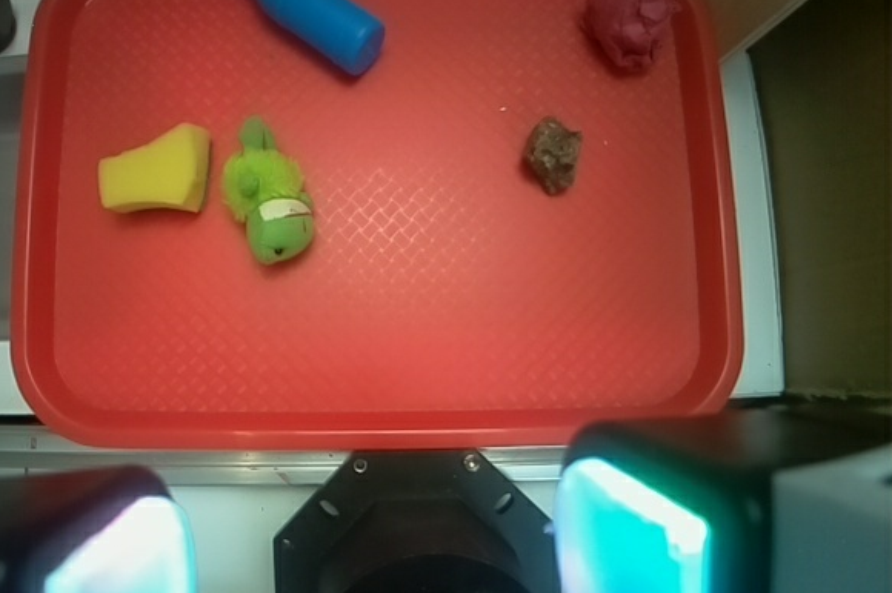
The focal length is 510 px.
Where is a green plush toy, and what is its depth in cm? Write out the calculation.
Position in the image: (269, 195)
Opposite edges: (229, 210), (300, 172)
Apparent size = √((300 − 229)² + (210 − 172)²) = 81 px
Real size ≈ 4.3 cm
Depth = focal length × real size / apparent size = 510 × 4.3 / 81 = 27.1 cm
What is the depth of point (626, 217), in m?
0.296
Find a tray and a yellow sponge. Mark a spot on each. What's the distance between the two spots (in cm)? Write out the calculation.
Tray: at (449, 341), depth ≈ 29.1 cm
Yellow sponge: at (154, 168), depth ≈ 27.8 cm
Difference in the image plane ≈ 19.2 cm
Depth difference = 29.1 − 27.8 = 1.3 cm
Distance = √(difference in the image plane² + depth difference²) = √(19.2² + 1.3²) = 19.2 cm
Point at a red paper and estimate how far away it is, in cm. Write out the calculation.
Position in the image: (626, 19)
Opposite edges: (588, 0), (662, 38)
Apparent size = √((662 − 588)² + (38 − 0)²) = 83 px
Real size ≈ 4.7 cm
Depth = focal length × real size / apparent size = 510 × 4.7 / 83 = 28.9 cm
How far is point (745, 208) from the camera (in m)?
0.303
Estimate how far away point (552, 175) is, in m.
0.284
